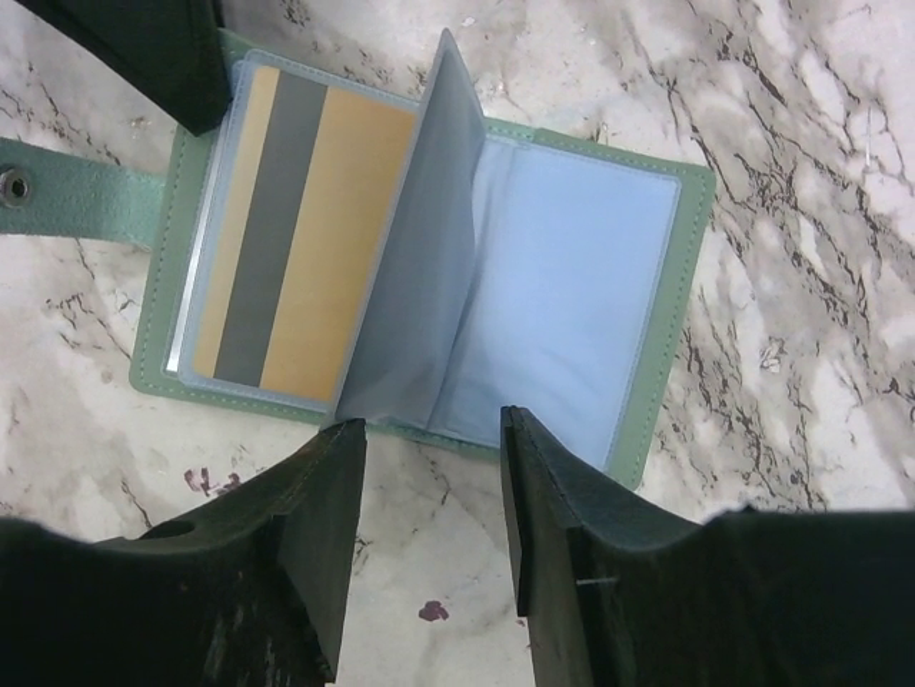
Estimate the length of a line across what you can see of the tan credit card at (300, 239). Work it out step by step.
Physical size: about 8.5 cm
Endpoints: (265, 389), (336, 88)
Size in pixels = sqrt((336 - 265)^2 + (389 - 88)^2) = 309 px
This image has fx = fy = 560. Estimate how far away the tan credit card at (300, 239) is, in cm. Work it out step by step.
Distance from the camera = focal length * physical size / size in pixels = 560 * 8.5 / 309 = 15.4 cm
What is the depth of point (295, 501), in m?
0.085
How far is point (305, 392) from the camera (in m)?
0.162
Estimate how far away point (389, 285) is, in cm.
13.1
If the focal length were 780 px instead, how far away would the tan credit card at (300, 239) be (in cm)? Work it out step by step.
Distance from the camera = focal length * physical size / size in pixels = 780 * 8.5 / 309 = 21.5 cm
